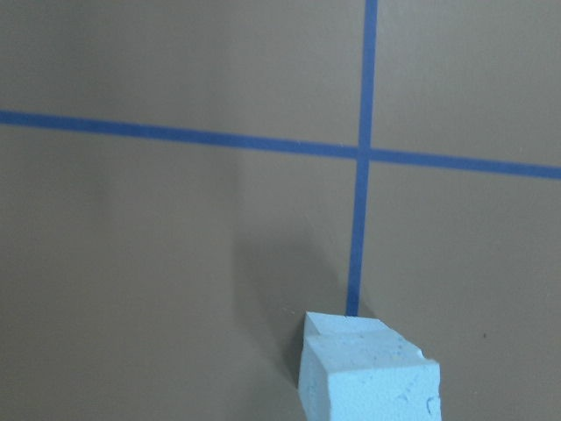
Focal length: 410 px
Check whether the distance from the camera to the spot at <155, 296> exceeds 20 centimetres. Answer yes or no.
Yes.
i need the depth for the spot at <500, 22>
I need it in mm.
330 millimetres.
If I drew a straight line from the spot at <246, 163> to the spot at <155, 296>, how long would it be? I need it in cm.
12.1 centimetres.
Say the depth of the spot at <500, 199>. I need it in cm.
33.2 centimetres.
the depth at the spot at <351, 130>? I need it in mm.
319 millimetres.
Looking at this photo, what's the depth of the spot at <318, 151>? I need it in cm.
31.7 centimetres.
